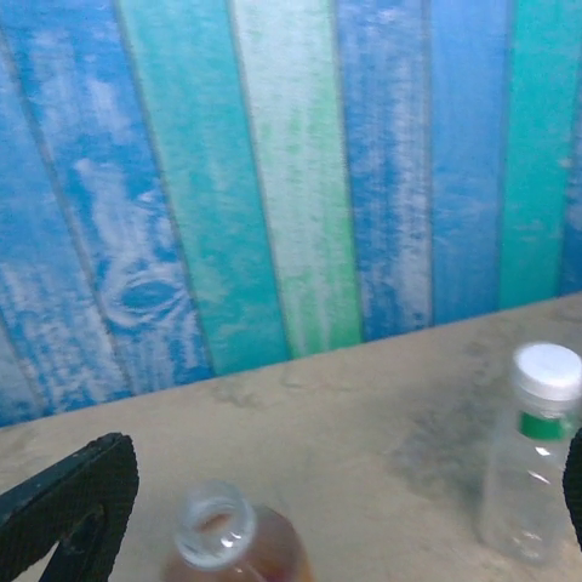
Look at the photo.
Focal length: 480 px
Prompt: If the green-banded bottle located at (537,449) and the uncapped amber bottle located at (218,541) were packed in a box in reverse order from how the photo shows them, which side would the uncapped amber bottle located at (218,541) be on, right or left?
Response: Right

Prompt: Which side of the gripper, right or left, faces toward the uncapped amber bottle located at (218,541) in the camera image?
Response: Left

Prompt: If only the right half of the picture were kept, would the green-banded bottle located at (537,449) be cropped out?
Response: No

